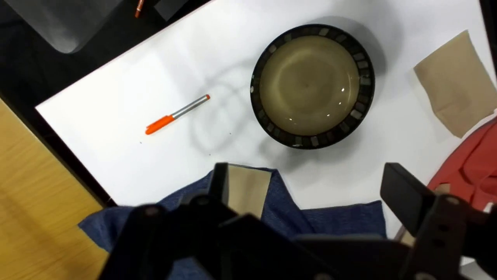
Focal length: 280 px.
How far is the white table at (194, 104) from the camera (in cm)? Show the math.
Actual span ≈ 70.9 cm
Endpoints: (40, 104), (430, 104)
Span in the image = 430 - 40 = 390 px
Depth = focal length * actual span / span in the image = 280 * 70.9 / 390 = 50.9 cm
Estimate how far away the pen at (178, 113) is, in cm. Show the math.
Actual span ≈ 14.0 cm
Endpoints: (145, 132), (209, 96)
Span in the image = sqrt((209 - 145)^2 + (132 - 96)^2) = 73 px
Depth = focal length * actual span / span in the image = 280 * 14.0 / 73 = 53.7 cm
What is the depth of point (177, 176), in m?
0.56
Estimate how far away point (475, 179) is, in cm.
58.0
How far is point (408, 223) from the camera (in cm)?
13.3
